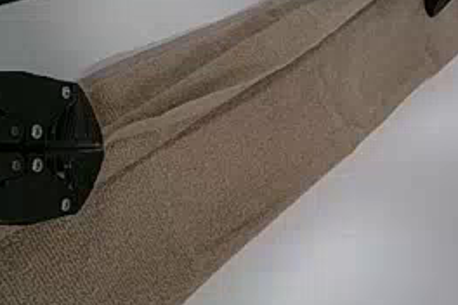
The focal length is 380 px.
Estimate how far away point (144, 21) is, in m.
0.260
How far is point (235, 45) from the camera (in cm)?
29.1
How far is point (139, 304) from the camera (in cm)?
22.3
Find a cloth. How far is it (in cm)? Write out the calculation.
Location: (238, 108)
Endpoints: (103, 68), (254, 235)
Size in the image = sqrt((254 - 103)**2 + (235 - 68)**2) = 225 px
Physical size ~ 15.4 cm
Depth = focal length * physical size / size in the image = 380 * 15.4 / 225 = 26.0 cm
